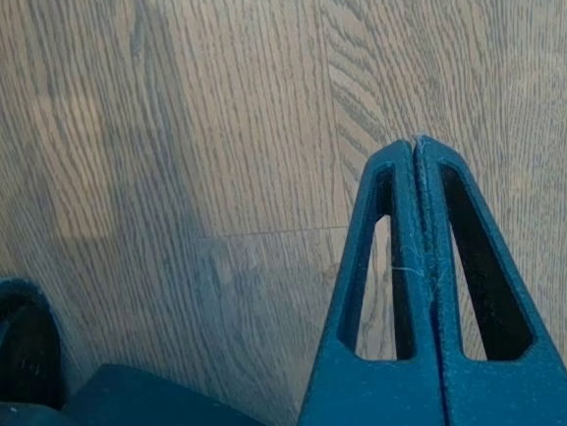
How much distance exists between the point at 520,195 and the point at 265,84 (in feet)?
0.689

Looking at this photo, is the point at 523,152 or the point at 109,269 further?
the point at 109,269

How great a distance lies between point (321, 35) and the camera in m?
0.442

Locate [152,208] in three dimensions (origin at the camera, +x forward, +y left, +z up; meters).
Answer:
(0.529, 0.104, 0.004)

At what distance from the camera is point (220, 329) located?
573 millimetres

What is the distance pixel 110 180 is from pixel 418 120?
24.8 centimetres

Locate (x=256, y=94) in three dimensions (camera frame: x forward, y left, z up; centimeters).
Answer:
(47.0, 1.9, 8.7)

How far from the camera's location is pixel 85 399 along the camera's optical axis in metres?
0.555

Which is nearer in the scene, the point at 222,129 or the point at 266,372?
the point at 222,129

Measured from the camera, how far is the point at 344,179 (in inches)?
19.22

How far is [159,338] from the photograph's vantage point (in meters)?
0.588

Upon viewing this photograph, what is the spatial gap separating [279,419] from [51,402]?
201 mm

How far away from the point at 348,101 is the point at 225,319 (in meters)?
0.226

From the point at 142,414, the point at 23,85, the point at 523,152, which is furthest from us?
the point at 142,414

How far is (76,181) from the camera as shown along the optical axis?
52.9 cm

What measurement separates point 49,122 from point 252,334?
0.241m

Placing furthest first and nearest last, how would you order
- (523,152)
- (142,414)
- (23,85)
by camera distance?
(142,414) > (23,85) > (523,152)

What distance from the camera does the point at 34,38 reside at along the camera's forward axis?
0.479 metres

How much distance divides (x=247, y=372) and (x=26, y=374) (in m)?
0.180

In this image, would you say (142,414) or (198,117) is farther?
(142,414)

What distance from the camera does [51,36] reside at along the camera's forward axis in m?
0.476

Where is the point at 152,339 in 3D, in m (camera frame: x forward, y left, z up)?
(0.590, 0.114, -0.113)

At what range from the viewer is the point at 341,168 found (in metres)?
0.484
